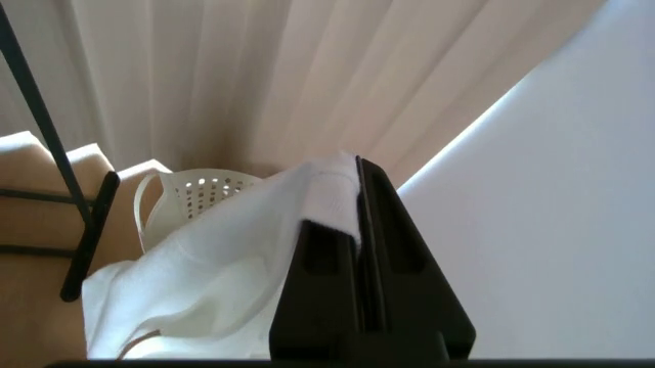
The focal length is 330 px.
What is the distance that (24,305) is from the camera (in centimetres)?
83.4

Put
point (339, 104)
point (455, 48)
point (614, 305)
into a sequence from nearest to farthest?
point (614, 305) < point (455, 48) < point (339, 104)

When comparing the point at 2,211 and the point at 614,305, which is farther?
the point at 2,211

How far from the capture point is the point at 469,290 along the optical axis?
902mm

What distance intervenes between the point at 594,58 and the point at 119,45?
3.421ft

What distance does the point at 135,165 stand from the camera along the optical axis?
1120 millimetres

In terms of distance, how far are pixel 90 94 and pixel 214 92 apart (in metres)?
0.299

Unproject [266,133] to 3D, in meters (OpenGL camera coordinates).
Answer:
(-0.183, 0.153, -0.996)

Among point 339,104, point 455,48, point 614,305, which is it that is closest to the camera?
point 614,305

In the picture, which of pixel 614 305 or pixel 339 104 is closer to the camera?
pixel 614 305

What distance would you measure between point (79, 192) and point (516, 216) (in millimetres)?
1068

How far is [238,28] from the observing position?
724 millimetres

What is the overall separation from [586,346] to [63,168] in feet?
3.665

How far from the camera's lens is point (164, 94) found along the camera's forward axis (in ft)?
2.928

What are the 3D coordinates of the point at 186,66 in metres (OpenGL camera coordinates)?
(-0.339, 0.282, -0.789)

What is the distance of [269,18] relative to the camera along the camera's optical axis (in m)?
0.696

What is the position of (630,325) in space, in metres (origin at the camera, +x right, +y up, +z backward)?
(0.528, -0.247, -0.572)

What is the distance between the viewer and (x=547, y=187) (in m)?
0.746

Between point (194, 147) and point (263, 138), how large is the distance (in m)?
0.231

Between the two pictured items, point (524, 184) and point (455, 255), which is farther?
point (455, 255)

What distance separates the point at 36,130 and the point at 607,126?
145.0cm

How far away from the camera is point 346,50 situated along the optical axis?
0.759 metres

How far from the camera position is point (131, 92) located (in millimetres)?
868
